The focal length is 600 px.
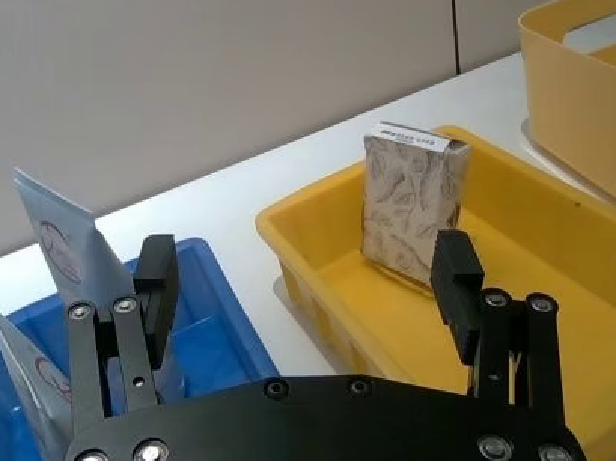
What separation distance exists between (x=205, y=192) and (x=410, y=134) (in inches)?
10.22

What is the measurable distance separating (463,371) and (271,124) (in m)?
0.337

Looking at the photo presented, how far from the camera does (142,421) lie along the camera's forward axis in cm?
11.7

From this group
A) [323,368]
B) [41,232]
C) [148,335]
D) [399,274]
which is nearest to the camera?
[148,335]

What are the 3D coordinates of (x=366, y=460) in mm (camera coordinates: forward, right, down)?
(111, 11, 41)

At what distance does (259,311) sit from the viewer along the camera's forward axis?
0.450 m

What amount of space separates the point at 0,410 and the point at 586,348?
1.260ft

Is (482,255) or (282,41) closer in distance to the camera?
(482,255)

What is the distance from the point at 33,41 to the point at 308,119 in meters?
0.288

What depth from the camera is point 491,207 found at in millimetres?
472

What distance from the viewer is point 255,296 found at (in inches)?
18.19

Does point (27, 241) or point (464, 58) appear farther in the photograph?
point (464, 58)

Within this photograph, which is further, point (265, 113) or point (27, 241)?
point (265, 113)

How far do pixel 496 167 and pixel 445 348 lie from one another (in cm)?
14.2

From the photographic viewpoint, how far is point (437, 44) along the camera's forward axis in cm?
66.9

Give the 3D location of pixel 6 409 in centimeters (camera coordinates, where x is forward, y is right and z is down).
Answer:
(40.9, -20.8, 12.3)

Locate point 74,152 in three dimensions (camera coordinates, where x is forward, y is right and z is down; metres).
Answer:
(0.530, -0.214, -0.071)

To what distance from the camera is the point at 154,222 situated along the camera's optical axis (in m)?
0.551

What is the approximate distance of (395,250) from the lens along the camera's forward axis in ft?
1.437

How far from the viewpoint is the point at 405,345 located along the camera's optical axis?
15.98 inches

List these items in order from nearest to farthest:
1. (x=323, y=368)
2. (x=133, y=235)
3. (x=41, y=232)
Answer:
1. (x=41, y=232)
2. (x=323, y=368)
3. (x=133, y=235)

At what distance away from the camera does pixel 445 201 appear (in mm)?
387
